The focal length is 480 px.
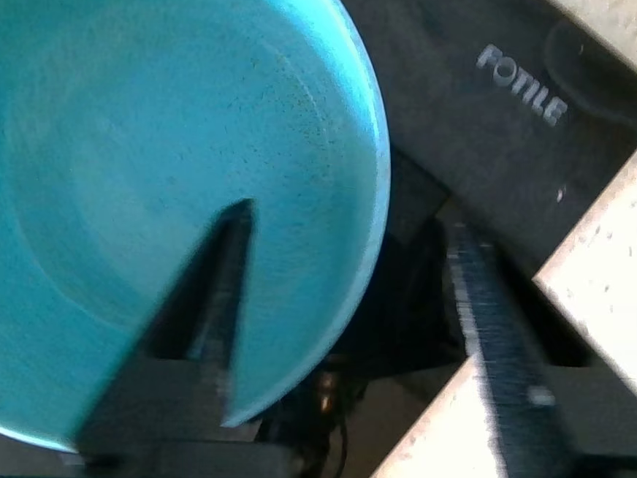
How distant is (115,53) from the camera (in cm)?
14.7

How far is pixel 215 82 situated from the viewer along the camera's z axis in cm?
15.2

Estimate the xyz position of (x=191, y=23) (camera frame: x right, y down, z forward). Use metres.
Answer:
(-0.040, -0.067, 0.147)

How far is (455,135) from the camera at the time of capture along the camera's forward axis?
163mm

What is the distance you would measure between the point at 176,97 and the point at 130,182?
3.2 centimetres

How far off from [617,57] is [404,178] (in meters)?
0.09

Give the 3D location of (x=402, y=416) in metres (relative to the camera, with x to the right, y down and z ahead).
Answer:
(0.030, 0.063, 0.168)

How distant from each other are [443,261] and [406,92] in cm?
5.9

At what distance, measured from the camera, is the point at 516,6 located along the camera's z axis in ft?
0.53

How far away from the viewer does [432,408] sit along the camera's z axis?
168 millimetres

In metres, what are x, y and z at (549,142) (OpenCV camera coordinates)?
(0.079, -0.033, 0.164)

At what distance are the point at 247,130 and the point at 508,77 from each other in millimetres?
91

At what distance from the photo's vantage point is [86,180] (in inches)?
6.13

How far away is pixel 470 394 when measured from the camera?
0.17 meters

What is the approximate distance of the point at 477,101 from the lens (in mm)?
162

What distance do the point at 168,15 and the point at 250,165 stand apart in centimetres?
5.2

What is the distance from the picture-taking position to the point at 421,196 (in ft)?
0.53

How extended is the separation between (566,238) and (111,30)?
6.50 inches
